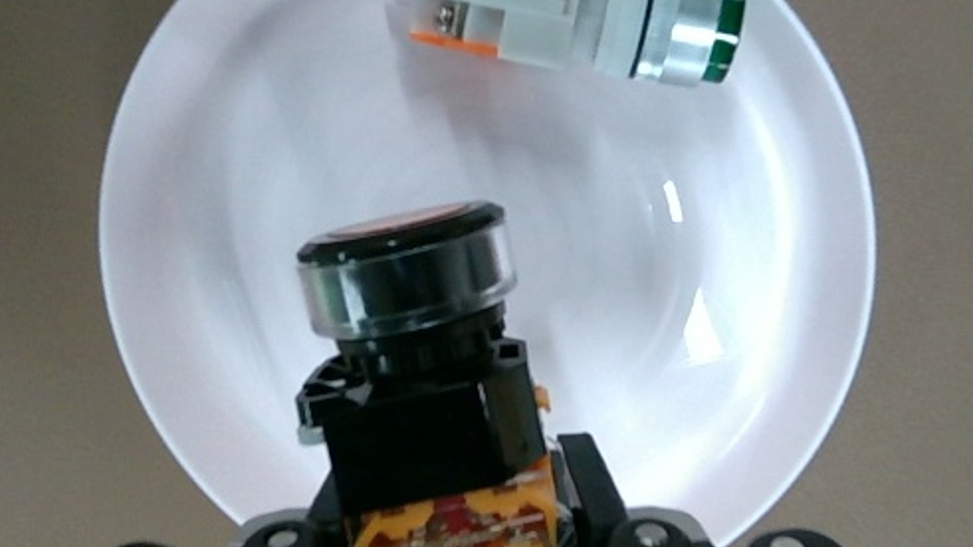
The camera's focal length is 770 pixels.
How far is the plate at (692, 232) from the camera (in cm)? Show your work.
Actual span: about 18.0 cm
Edges: (104, 177), (870, 211)
Span in pixels = sqrt((870 - 104)^2 + (211 - 177)^2) = 767 px
Distance = focal length * actual span / span in pixels = 770 * 18.0 / 767 = 18.1 cm
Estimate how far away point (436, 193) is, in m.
0.196
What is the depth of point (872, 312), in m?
0.195
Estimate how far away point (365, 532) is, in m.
0.114
